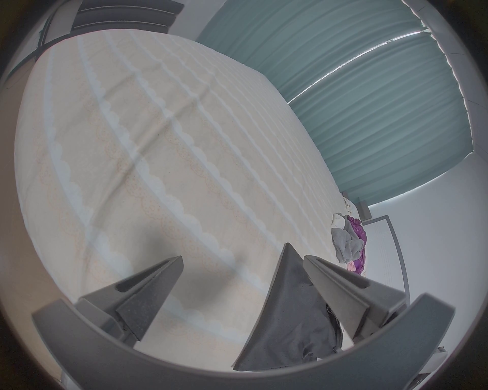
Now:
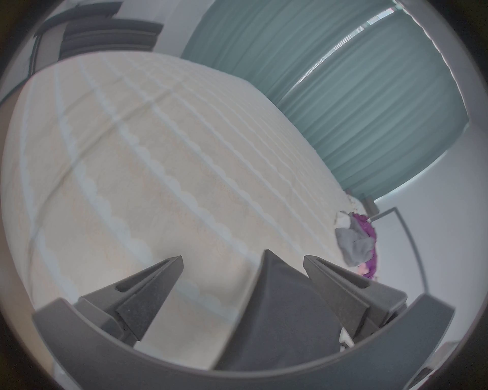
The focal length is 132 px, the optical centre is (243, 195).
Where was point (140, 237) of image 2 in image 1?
[209, 231]
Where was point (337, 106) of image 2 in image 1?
[347, 112]
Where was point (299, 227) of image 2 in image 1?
[307, 225]
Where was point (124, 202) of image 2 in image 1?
[193, 201]
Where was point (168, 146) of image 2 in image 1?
[218, 149]
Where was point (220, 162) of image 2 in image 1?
[255, 167]
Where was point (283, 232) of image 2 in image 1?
[296, 228]
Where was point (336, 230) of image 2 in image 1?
[332, 229]
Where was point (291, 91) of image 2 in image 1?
[304, 90]
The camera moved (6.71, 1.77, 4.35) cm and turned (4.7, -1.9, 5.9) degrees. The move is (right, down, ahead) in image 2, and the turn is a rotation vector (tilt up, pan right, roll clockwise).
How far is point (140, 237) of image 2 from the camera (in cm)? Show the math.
In image 1: (209, 231)
Lens distortion: too large to triangulate
Estimated depth: about 10.1 cm
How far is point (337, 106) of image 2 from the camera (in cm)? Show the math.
In image 1: (347, 112)
Lens distortion: too large to triangulate
Estimated depth: about 98.2 cm
